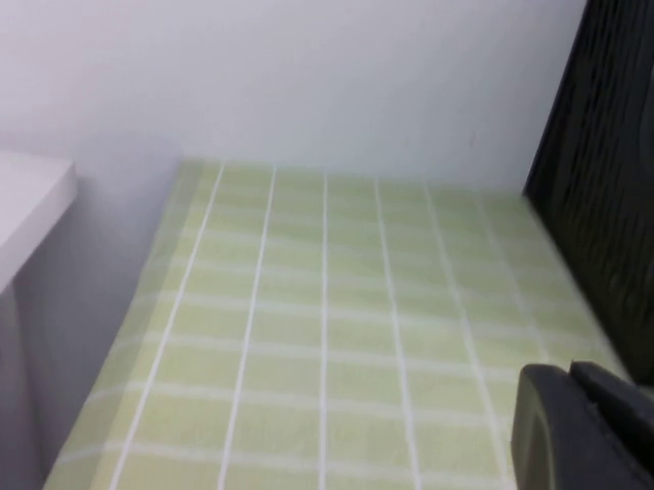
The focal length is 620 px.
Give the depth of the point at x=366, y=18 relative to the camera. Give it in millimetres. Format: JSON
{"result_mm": 523}
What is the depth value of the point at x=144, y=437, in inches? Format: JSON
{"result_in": 12.2}
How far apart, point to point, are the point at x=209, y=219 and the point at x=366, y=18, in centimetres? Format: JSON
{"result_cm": 21.4}
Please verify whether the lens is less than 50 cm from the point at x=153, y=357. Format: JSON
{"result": true}
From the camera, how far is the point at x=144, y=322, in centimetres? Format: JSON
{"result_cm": 38.2}
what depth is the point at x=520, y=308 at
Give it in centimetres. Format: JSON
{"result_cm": 45.1}
